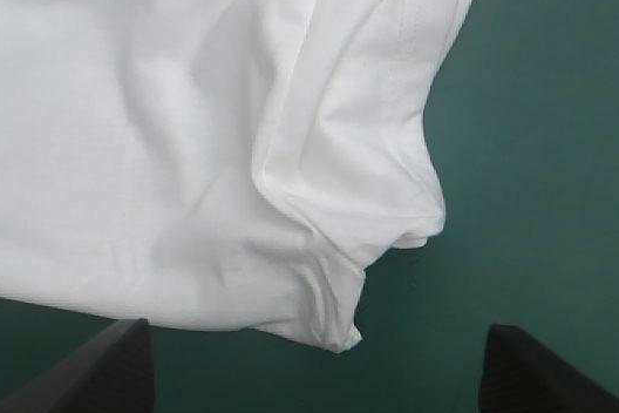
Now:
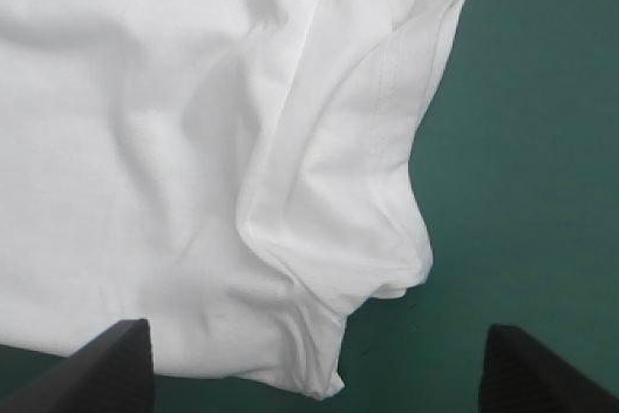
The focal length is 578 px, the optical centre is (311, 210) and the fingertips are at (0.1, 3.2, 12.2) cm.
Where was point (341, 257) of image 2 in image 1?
[358, 207]
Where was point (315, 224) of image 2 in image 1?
[332, 174]
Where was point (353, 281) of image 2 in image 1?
[374, 230]
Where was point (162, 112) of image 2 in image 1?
[172, 59]
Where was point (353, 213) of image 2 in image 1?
[371, 162]
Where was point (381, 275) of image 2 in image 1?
[402, 223]
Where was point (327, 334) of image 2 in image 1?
[347, 286]
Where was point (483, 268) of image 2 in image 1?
[495, 222]
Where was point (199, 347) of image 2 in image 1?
[215, 300]
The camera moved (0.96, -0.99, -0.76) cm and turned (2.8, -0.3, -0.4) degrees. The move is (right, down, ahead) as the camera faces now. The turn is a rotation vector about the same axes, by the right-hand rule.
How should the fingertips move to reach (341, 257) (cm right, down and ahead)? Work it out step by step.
Same point in image 1: (358, 207)
Lens distortion: small
Corrected for the turn = (358, 207) rotated by (-2.8, 0.3, 0.4) degrees = (361, 236)
Shift in y = 236 - 257 = -21 px
Pixels from centre = 236 - 210 = 26 px
Depth = (focal length * move down - pixels from centre * move ahead) / shift = (578 * (-0.99) - 26 * (-0.76)) / (-21) = (-572.22 - (-19.76)) / (-21) = -552.46 / (-21) = 26.3 cm
Right of the camera = (x - centre x) * depth / focal length = (341 - 311) * 26.3 / 578 = 1.4 cm
Down from the camera = (y - centre y) * depth / focal length = (257 - 210) * 26.3 / 578 = 2.1 cm
From the fingertips = (right, down, depth) - fingertips = (1.4, 2.1, 26.3) - (0.1, 3.2, 12.2) = (1.3, -1.1, 14.1) cm
Between the fingers? no
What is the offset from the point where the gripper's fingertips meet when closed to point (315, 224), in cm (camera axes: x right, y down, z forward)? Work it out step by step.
Same point in image 1: (332, 174)
Lens distortion: small
Corrected for the turn = (332, 174) rotated by (-2.8, 0.3, 0.4) degrees = (335, 202)
Shift in y = 202 - 224 = -22 px
Pixels from centre = 202 - 210 = -8 px
Depth = (focal length * move down - pixels from centre * move ahead) / shift = (578 * (-0.99) - (-8) * (-0.76)) / (-22) = (-572.22 - 6.08) / (-22) = -578.3 / (-22) = 26.3 cm
Right of the camera = (x - centre x) * depth / focal length = (315 - 311) * 26.3 / 578 = 0.2 cm
Down from the camera = (y - centre y) * depth / focal length = (224 - 210) * 26.3 / 578 = 0.6 cm
From the fingertips = (right, down, depth) - fingertips = (0.2, 0.6, 26.3) - (0.1, 3.2, 12.2) = (0.1, -2.6, 14.1) cm
Between the fingers? no
